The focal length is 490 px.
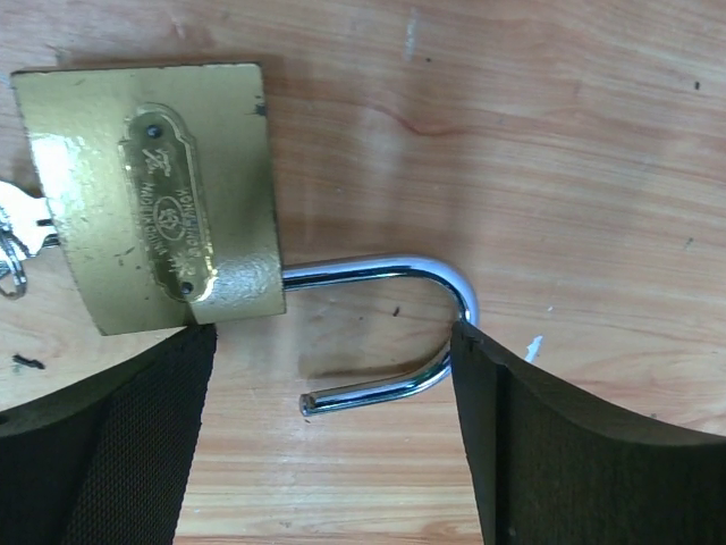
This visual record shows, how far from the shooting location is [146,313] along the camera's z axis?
4.93 inches

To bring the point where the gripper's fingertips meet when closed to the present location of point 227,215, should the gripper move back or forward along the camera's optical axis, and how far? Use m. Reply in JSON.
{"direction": "back", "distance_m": 0.034}

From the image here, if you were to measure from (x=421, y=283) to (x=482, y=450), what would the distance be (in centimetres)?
5.6

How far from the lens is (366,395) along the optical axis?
0.166 meters

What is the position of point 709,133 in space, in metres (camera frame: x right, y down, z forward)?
(0.100, -0.040, 0.141)

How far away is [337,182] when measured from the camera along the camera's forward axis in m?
0.133

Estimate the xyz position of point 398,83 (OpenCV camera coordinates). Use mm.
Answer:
(9, -47, 122)

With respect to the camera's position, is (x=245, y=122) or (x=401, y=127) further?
(x=401, y=127)

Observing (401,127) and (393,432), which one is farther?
(393,432)

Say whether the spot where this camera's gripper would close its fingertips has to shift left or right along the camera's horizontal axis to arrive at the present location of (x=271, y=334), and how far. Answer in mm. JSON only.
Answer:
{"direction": "left", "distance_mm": 20}

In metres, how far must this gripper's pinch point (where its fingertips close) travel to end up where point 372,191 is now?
0.045

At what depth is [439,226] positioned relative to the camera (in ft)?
0.473

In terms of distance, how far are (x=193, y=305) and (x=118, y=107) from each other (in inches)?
2.01

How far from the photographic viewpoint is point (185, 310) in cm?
12.7

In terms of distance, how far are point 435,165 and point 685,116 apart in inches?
2.84

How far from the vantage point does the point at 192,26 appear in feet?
0.360

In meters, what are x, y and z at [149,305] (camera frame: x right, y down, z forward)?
(-0.055, 0.009, 0.124)

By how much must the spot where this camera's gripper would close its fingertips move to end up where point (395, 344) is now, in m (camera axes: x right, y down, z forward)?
(0.020, 0.006, 0.015)

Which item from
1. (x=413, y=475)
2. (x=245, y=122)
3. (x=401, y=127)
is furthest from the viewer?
(x=413, y=475)

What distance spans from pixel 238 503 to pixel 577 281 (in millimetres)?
155

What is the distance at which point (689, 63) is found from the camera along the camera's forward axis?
0.129 m

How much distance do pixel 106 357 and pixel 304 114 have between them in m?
0.099

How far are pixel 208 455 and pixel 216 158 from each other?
120 mm

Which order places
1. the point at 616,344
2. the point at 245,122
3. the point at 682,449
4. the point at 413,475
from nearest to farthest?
the point at 682,449, the point at 245,122, the point at 616,344, the point at 413,475

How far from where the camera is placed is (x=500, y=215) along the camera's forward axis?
14.5cm

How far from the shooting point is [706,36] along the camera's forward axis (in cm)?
12.7

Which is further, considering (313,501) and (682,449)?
(313,501)
